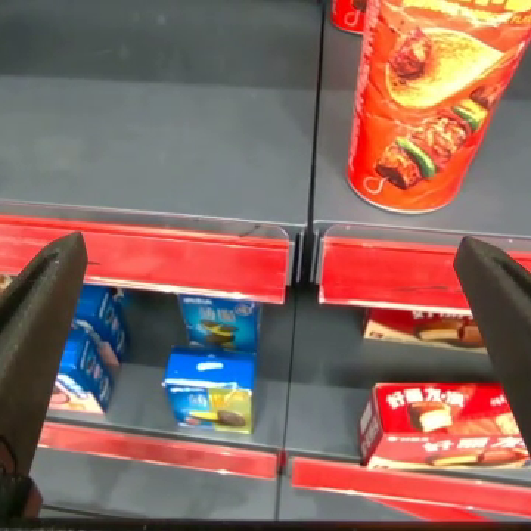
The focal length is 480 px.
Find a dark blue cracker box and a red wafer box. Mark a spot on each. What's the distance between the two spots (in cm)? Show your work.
Dark blue cracker box: at (210, 375), depth: about 49.8 cm
Red wafer box: at (434, 425), depth: about 48.6 cm
Gap across the image: about 23.3 cm
Depth gap = 49.8 - 48.6 = 1.2 cm
Straight-line distance = sqrt(gap across the image^2 + depth gap^2) = sqrt(23.3^2 + 1.2^2) = 23.3 cm
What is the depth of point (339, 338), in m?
0.635
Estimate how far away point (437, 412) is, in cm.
49.3
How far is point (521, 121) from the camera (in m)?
0.315
